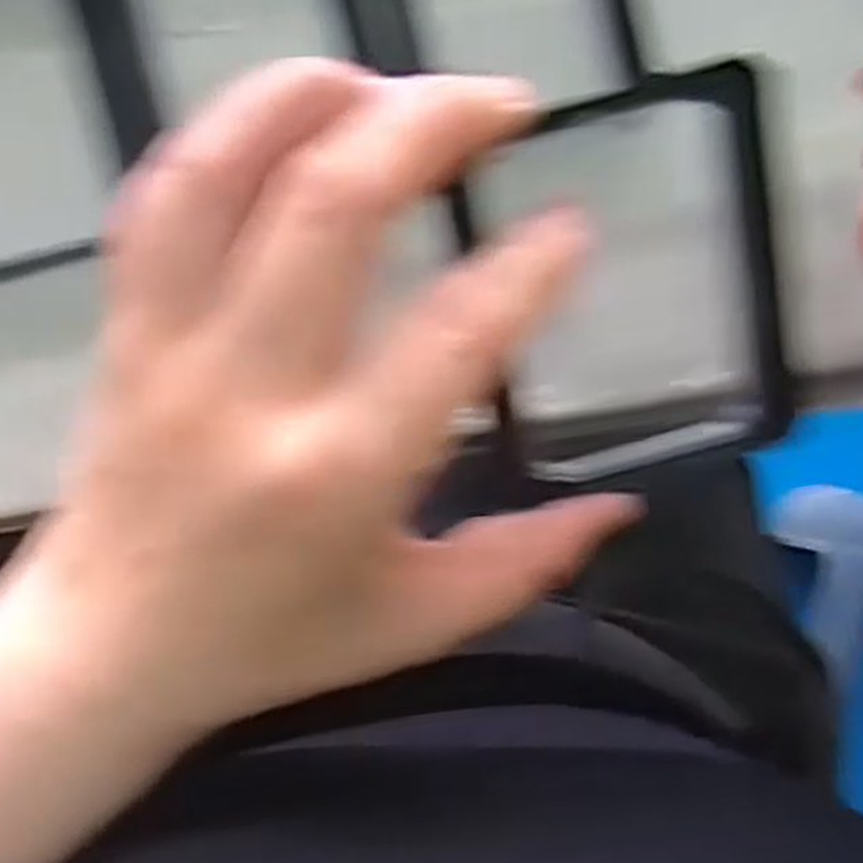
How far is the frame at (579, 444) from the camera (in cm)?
22.0
